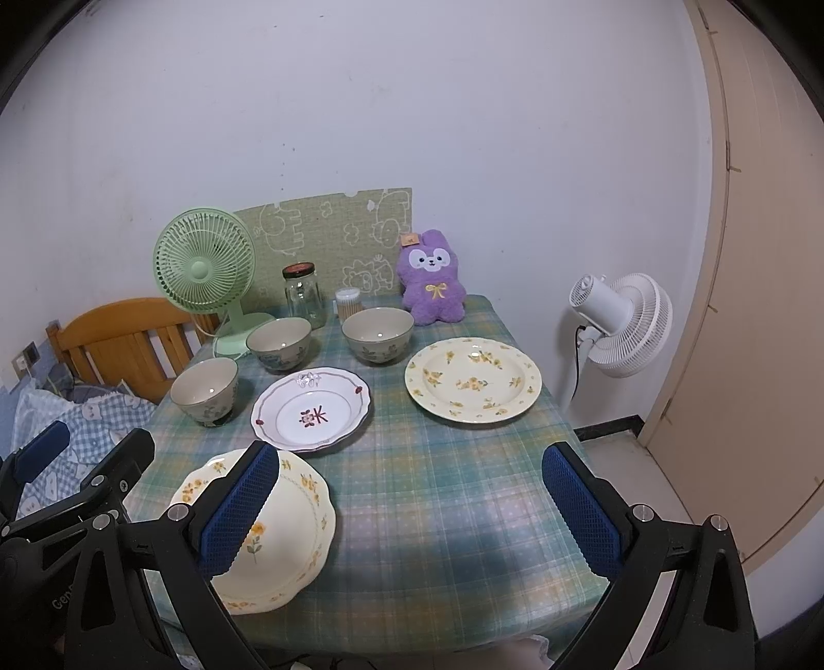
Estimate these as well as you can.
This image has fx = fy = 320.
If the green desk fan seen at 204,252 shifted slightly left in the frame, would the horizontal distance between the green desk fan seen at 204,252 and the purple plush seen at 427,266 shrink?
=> no
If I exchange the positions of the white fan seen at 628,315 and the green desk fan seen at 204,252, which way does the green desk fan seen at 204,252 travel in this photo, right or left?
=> right
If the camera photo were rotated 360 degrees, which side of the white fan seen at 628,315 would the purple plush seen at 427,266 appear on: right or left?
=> left
